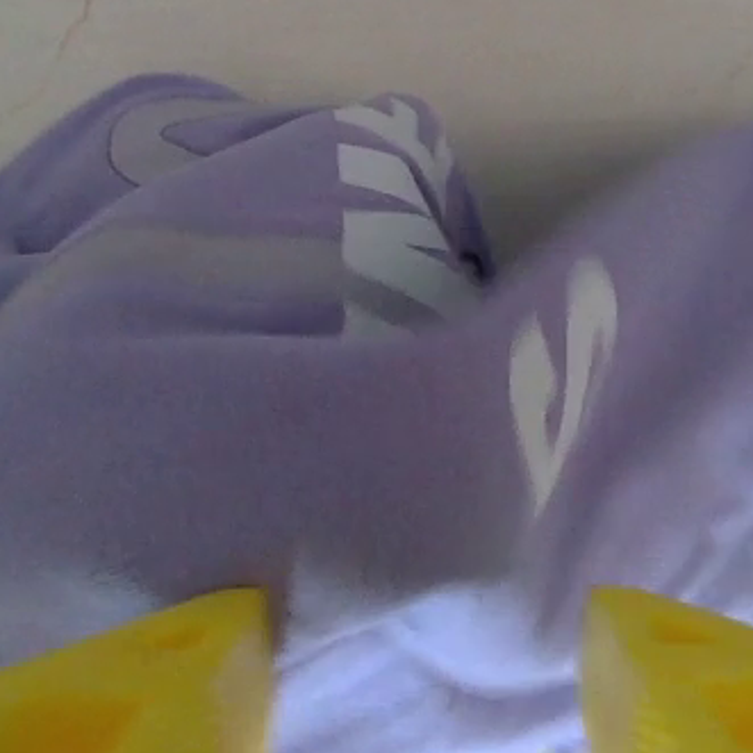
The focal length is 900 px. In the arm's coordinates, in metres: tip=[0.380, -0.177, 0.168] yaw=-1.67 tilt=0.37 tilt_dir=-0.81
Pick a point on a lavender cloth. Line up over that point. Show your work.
Lavender cloth: pixel (660, 415)
Where the gripper would land: (402, 587)
Gap right in the image ≈ 0.082 m
Gap up in the image ≈ -0.013 m (measured parallel to the ground, though from here the point appears above the landing spot)
Image right, in the arm's axes = (cos(yaw), sin(yaw)) = (cos(-1.67), sin(-1.67)) = (-0.099, -0.995)
Image up, in the arm's axes = (-sin(yaw), cos(yaw)) = (0.995, -0.099)
Move = gap right × image right + gap up × image up = 0.082 × (-0.099, -0.995) + (-0.013) × (0.995, -0.099) = (-0.021, -0.080) m
New position = tip + move = (0.380, -0.177) + (-0.021, -0.080) = (0.359, -0.257) m
Distance to move = √((-0.021)² + (-0.080)²) = 0.083 m
Lined up already (within 0.02 m)? 0.083 ≥ 0.02, so no
